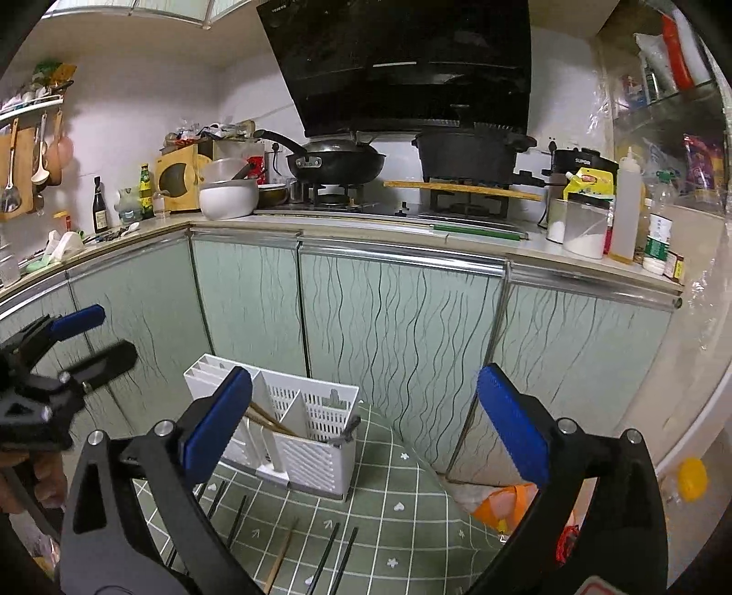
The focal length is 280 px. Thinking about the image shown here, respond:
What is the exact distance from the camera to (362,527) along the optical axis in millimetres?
296

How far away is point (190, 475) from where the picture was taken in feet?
0.18

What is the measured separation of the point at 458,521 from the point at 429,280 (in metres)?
0.43

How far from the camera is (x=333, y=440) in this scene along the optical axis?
26.4 cm

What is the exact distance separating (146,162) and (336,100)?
941 mm

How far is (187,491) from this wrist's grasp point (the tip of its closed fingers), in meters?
0.10

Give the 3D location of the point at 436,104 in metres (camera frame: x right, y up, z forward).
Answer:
(0.253, 0.649, 0.790)

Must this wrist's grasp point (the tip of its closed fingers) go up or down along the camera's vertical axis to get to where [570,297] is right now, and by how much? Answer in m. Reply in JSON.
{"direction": "up", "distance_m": 0.027}

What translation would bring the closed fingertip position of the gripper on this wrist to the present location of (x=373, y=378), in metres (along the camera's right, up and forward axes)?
(0.023, -0.175, 0.545)

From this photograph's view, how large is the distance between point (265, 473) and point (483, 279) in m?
0.49

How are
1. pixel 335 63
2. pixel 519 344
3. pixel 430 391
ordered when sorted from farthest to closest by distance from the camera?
pixel 335 63
pixel 430 391
pixel 519 344

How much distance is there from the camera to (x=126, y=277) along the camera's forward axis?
0.59 metres

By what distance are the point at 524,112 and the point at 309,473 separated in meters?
1.08

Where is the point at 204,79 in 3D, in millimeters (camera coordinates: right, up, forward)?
(-901, 1212, 1054)

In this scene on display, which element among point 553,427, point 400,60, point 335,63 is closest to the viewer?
point 553,427

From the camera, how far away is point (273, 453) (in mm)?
308

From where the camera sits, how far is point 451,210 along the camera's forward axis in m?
0.77

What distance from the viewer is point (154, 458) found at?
50mm

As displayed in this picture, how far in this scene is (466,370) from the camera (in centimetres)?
56.4

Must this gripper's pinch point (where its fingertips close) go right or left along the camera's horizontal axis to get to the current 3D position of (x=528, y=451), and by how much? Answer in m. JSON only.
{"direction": "right", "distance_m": 0.049}

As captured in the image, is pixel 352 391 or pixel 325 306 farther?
pixel 325 306

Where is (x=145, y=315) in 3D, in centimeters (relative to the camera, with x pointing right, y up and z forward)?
(-66.4, -6.9, 66.5)

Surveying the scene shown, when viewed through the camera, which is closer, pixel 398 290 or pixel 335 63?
pixel 398 290

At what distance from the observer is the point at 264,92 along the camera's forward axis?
1.10m

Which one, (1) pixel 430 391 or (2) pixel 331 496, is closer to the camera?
(2) pixel 331 496

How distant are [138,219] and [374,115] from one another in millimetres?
1098

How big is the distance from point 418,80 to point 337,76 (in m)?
0.30
